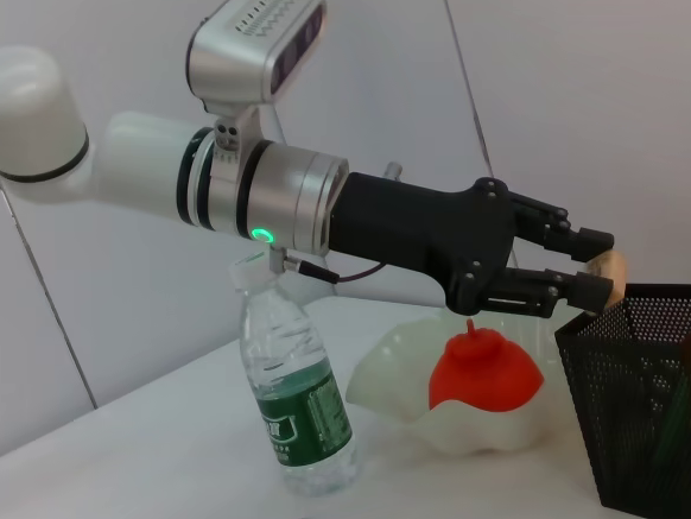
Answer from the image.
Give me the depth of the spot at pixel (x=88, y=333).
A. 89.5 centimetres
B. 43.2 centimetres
A. 89.5 centimetres
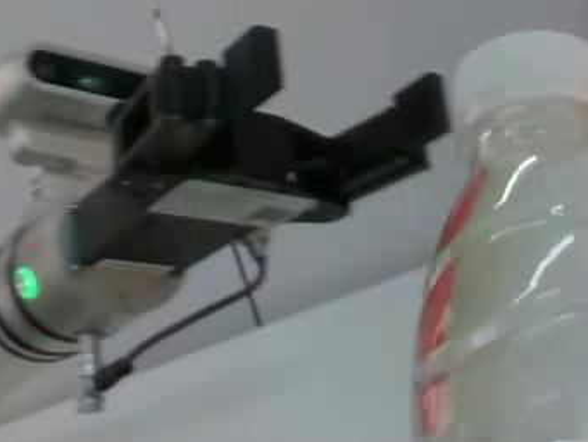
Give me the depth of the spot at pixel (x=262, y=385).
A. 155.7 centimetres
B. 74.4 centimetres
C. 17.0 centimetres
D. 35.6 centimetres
B. 74.4 centimetres
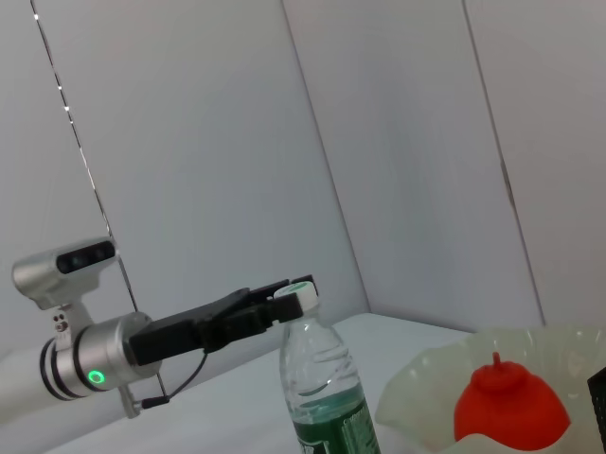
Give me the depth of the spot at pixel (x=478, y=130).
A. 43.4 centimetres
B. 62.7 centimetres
B. 62.7 centimetres
